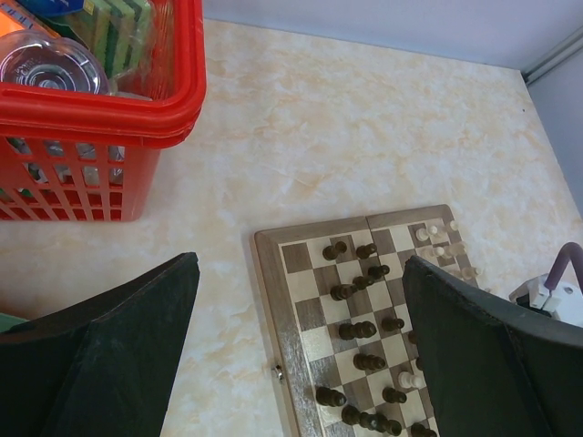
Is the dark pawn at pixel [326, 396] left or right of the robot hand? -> Right.
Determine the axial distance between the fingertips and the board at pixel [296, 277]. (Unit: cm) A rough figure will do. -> 12 cm.
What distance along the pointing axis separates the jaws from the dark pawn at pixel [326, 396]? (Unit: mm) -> 7 mm.
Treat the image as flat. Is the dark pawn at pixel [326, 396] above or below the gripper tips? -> Below.
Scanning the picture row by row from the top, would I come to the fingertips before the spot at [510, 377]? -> Yes.
